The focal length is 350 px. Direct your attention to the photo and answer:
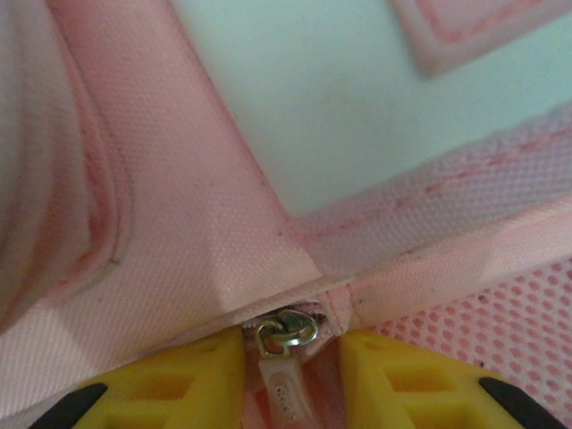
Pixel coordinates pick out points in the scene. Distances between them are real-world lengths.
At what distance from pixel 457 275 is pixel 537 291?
2.2cm

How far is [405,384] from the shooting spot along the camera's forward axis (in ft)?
0.227

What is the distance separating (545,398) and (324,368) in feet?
0.171

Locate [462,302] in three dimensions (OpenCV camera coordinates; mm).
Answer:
(43, 22, 86)

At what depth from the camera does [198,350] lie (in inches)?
2.95

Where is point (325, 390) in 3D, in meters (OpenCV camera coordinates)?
(0.010, 0.044, 0.087)

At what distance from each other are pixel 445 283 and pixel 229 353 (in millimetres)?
51

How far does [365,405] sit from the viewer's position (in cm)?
6.5

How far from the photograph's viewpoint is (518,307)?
0.276 ft

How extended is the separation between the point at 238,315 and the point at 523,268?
0.066 m

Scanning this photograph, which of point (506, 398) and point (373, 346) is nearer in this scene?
point (506, 398)

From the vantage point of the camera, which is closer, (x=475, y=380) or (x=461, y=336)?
(x=475, y=380)

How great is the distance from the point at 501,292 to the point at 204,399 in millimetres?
72

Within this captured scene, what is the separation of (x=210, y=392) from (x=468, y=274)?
0.060 meters

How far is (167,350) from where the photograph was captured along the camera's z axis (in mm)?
76

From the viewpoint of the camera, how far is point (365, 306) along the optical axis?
84 mm

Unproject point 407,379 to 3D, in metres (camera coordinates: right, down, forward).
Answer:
(0.024, 0.033, 0.069)

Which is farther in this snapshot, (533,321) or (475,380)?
(533,321)

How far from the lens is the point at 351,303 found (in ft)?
0.272

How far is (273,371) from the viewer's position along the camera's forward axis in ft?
0.276

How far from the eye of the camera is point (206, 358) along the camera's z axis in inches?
2.83
